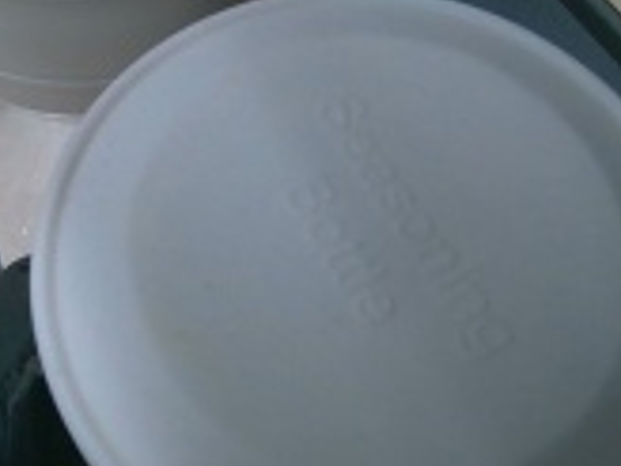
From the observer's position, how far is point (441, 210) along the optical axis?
0.227 ft

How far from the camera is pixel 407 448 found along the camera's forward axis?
61 millimetres

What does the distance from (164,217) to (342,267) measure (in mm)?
15

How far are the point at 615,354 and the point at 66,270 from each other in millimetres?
44

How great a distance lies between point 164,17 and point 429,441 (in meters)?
0.07

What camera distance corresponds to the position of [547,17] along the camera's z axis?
27.6cm

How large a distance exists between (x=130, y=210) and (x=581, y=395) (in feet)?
0.13

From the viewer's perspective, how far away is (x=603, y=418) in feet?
0.21

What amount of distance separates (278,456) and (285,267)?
0.01 m

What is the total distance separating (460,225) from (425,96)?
1.3cm

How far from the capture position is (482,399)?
6.3cm

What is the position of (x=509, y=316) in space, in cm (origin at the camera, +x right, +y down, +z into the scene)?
(1.5, 0.7, 6.6)

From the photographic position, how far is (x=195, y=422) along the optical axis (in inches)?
2.37

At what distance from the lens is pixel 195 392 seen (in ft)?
0.20

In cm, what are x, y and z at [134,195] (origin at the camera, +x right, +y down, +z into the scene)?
(-1.5, -0.3, 6.8)

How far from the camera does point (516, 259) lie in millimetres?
68

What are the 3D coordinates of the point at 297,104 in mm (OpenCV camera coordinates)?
(-1, -11, 73)

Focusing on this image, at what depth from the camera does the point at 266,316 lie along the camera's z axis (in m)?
0.06
